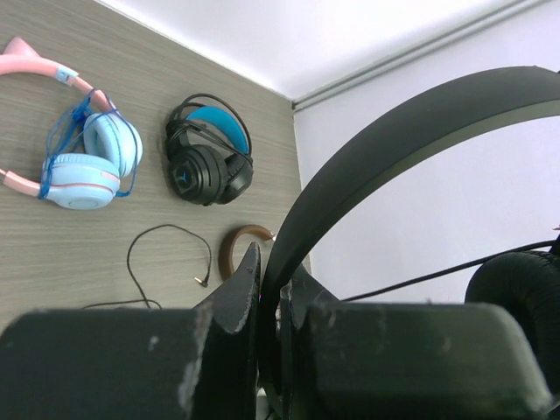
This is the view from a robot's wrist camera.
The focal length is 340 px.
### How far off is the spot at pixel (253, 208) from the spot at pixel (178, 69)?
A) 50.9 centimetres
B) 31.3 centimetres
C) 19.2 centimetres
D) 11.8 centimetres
B) 31.3 centimetres

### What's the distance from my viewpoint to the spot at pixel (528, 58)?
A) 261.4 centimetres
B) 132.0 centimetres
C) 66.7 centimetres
C) 66.7 centimetres

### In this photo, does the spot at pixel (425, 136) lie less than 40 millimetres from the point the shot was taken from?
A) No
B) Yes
A) No

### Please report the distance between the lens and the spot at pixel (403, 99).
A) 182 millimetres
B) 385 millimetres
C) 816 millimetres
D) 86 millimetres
C) 816 millimetres

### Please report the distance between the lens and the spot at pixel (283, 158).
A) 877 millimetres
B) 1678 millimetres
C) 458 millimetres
A) 877 millimetres

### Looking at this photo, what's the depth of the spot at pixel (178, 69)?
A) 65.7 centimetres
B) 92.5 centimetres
A) 65.7 centimetres

